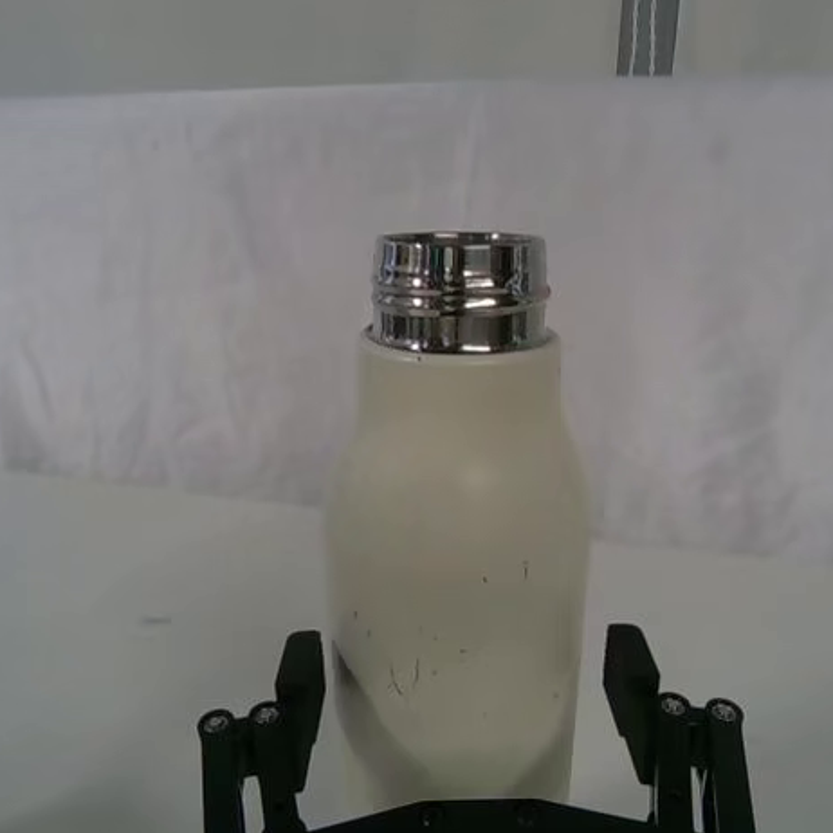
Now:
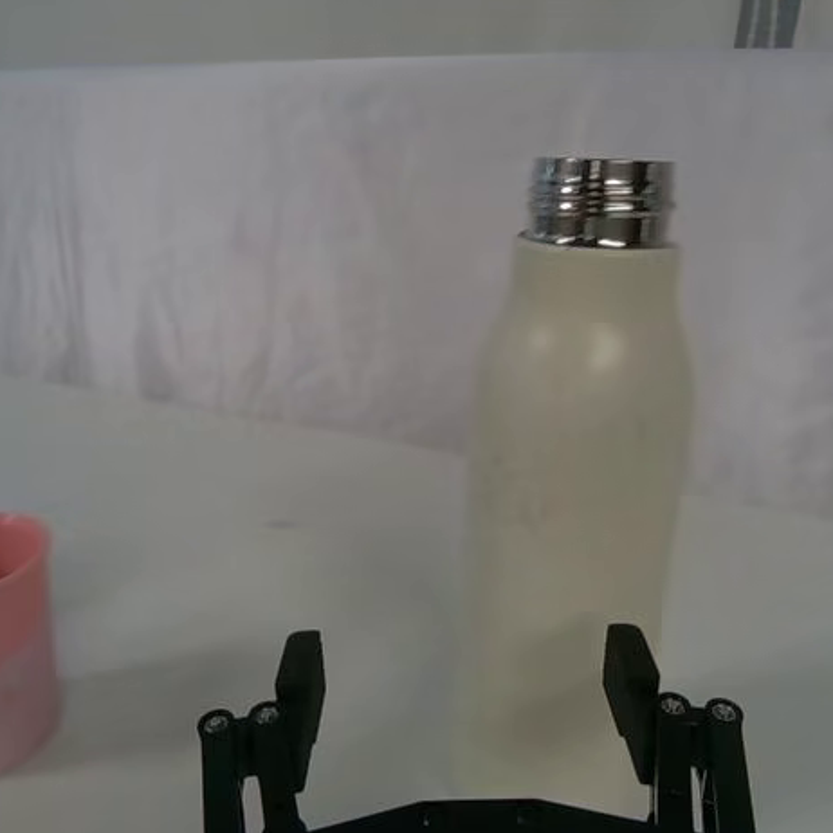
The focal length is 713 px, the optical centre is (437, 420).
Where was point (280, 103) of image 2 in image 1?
[140, 140]
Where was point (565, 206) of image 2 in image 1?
[416, 302]
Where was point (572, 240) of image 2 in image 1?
[428, 346]
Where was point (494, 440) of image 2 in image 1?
[354, 587]
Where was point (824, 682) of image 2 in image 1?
[753, 758]
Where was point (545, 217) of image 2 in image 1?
[393, 316]
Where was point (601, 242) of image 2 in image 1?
[463, 347]
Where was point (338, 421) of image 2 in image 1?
[229, 478]
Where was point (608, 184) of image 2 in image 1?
[467, 276]
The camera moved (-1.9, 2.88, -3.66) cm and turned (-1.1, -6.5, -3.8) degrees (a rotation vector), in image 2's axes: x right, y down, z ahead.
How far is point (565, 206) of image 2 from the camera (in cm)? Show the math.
In image 1: (416, 302)
Lens distortion: small
With the camera's turn undone = (416, 302) rotated by (1.1, 6.5, 3.8) degrees = (505, 289)
Shift in y = 289 − 206 = 83 px
Pixels from centre = 289 − 420 = -131 px
Depth = (focal length × move down − pixels from centre × move ahead) / shift = (713 × 2.88 − (-131) × (-3.66)) / 83 = (2053.44 − 479.46) / 83 = 1573.98 / 83 = 19.0 cm
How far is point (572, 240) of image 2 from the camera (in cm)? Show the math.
In image 1: (428, 346)
Lens distortion: small
With the camera's turn undone = (428, 346) rotated by (1.1, 6.5, 3.8) degrees = (515, 334)
Shift in y = 334 − 240 = 94 px
Pixels from centre = 334 − 420 = -86 px
Depth = (focal length × move down − pixels from centre × move ahead) / shift = (713 × 2.88 − (-86) × (-3.66)) / 94 = (2053.44 − 314.76) / 94 = 1738.68 / 94 = 18.5 cm
